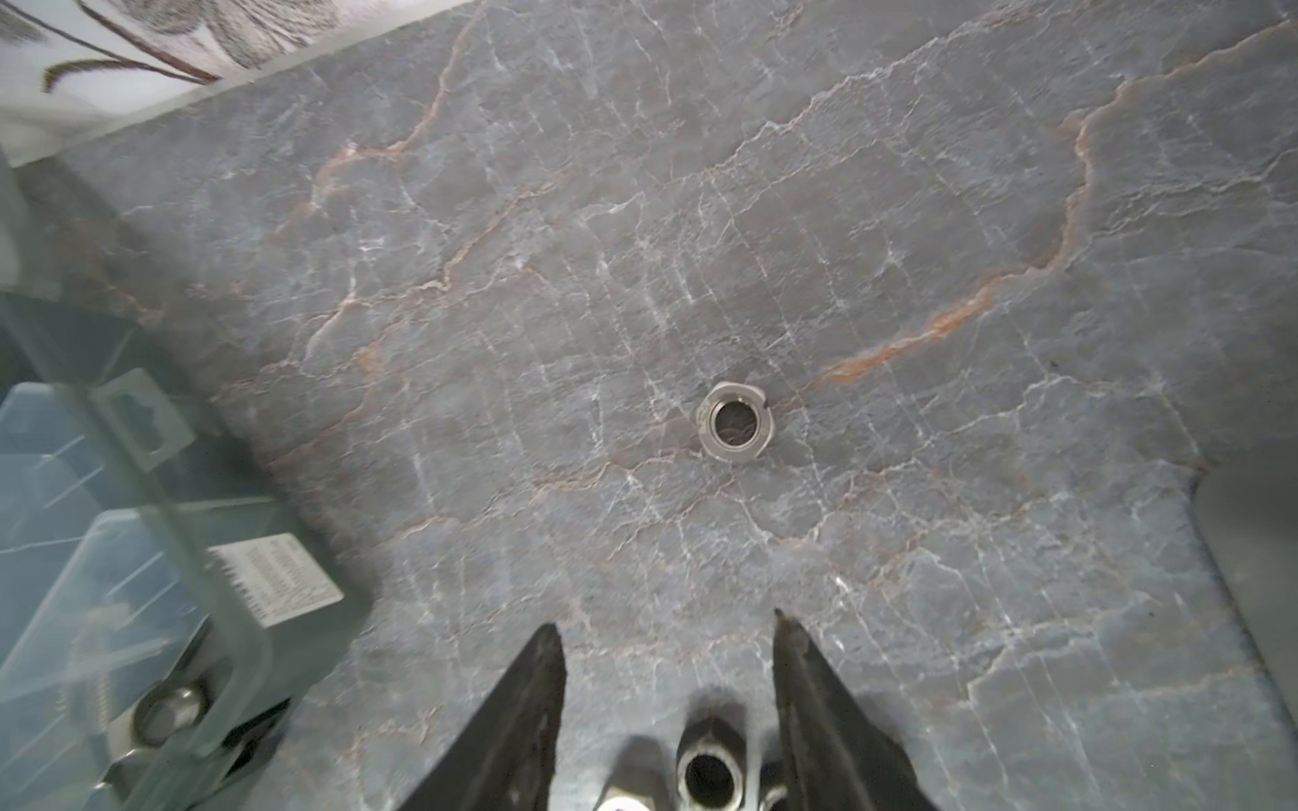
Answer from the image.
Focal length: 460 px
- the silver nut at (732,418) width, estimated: 2cm
